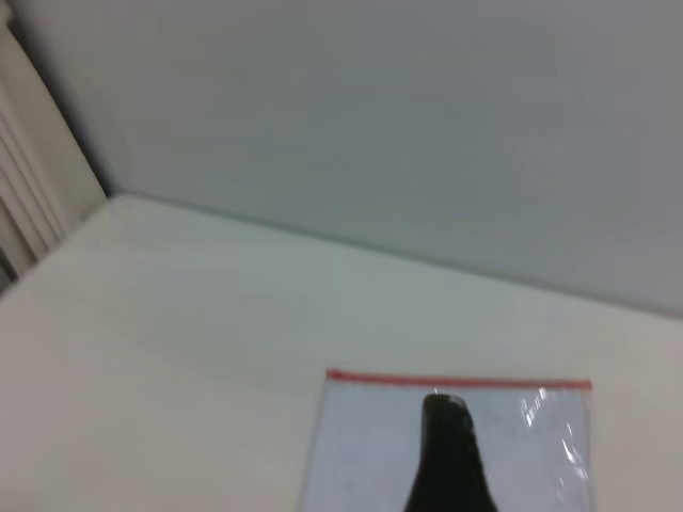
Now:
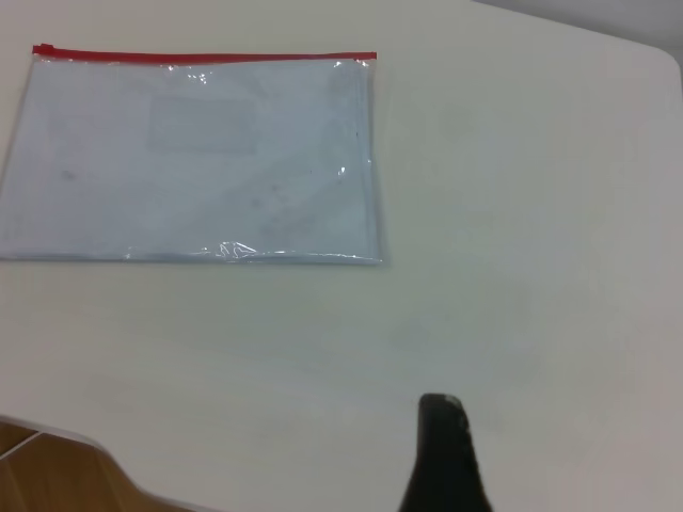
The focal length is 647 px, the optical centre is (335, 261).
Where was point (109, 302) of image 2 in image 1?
out of view
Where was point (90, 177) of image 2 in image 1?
[365, 493]
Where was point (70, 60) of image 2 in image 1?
[351, 388]
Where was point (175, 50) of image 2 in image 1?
[427, 379]
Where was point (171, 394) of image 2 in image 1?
out of view
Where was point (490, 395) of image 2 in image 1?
out of view
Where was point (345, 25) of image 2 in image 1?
[565, 354]
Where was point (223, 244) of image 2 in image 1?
out of view
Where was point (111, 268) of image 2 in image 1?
out of view
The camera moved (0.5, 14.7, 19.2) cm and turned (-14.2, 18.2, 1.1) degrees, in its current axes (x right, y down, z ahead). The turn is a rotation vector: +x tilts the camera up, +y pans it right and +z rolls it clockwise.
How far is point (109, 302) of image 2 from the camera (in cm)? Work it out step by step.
Match in image 1: out of view, so can't triangulate
Depth by eye ≈ 49.5 cm
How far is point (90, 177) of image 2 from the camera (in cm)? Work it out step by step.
Match in image 1: (365, 493)
Lens distortion: small
Without the rotation = (365, 493) rotated by (14.2, -18.2, -1.1) degrees = (161, 329)
Shift in y = 329 − 177 = 152 px
Pixels from centre = 329 − 261 = 68 px
Depth = (focal length × move down − pixels from centre × move ahead) ÷ shift = (647 × 14.7 − 68 × 19.2) ÷ 152 = (9510.9 − 1305.6) ÷ 152 = 8205.3 ÷ 152 = 54.0 cm
